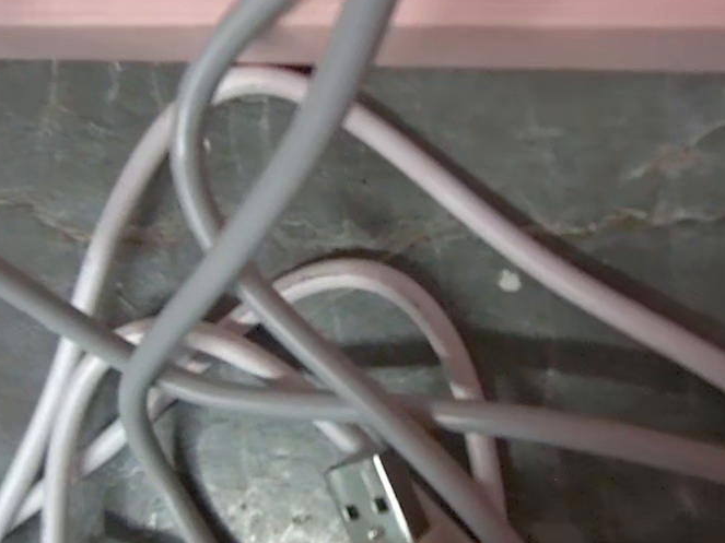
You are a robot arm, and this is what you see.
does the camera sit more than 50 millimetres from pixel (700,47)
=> Yes.
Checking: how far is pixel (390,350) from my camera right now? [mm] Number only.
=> 112
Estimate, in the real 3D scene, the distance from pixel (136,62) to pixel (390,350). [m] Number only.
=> 0.062
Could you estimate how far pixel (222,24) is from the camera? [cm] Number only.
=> 8.7
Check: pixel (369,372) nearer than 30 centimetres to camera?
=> Yes.
